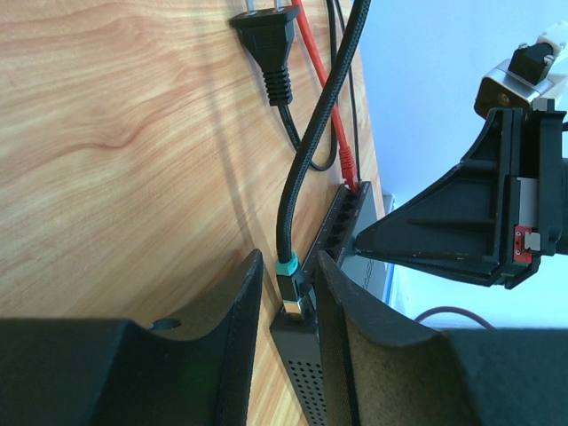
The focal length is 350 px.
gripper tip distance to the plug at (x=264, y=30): 101 mm
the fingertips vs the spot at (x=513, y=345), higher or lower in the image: higher
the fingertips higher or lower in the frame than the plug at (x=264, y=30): lower
